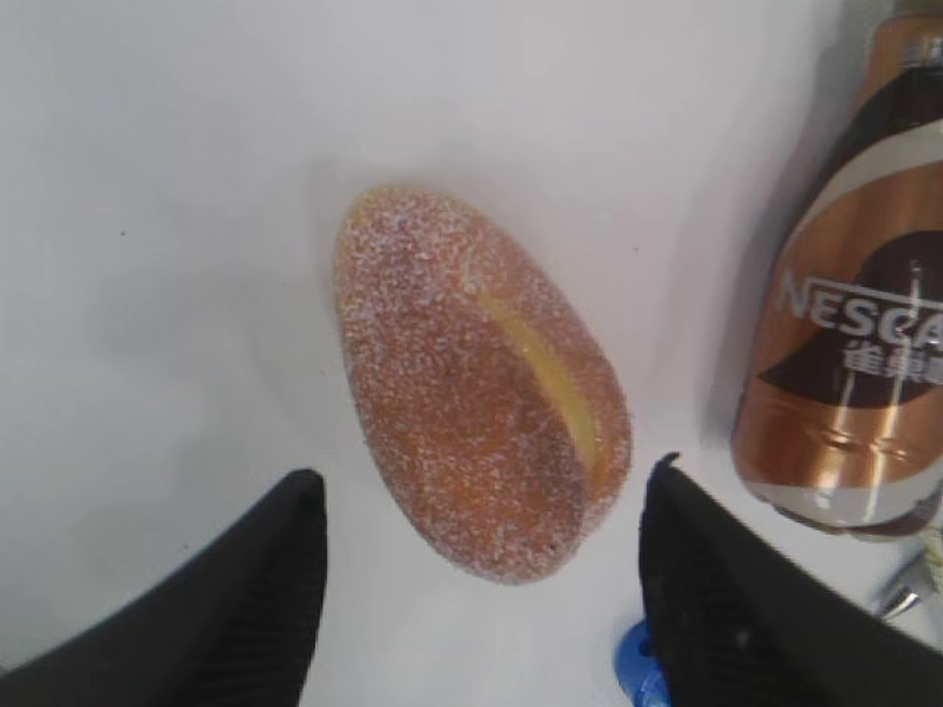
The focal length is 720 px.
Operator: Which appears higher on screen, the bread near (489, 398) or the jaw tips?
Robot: The bread near (489, 398) is higher in the shot.
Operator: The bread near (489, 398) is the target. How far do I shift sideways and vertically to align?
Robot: Aiming the tool tip at the bread near (489, 398) without moving forward requires 0.1 cm to the right and 0.3 cm up.
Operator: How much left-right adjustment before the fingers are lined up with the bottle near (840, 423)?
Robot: The left/right displacement of the bottle near (840, 423) relative to the tool tip is 9.3 cm to the right.
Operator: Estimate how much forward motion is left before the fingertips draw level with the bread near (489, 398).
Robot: Depth-wise, along the approach, the bread near (489, 398) lies in front of the fingers by 3.9 cm.
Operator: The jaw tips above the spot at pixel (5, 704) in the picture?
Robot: Yes.
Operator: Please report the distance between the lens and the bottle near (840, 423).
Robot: From where the picture was taken, the bottle near (840, 423) is about 19.0 cm away.
